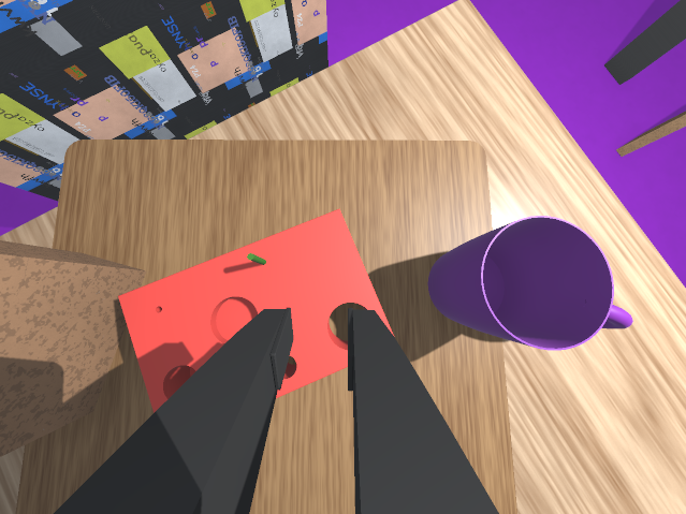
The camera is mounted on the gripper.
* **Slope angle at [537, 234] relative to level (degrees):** 89
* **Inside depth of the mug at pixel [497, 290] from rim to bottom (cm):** 9
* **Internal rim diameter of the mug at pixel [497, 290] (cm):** 7
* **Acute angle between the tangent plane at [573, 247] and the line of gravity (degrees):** 0
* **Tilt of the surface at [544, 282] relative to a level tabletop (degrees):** 88
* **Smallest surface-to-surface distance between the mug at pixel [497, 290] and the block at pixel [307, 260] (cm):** 5
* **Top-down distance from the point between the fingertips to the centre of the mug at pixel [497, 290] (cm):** 12
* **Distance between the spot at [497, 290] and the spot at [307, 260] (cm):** 17
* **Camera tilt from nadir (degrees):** 8
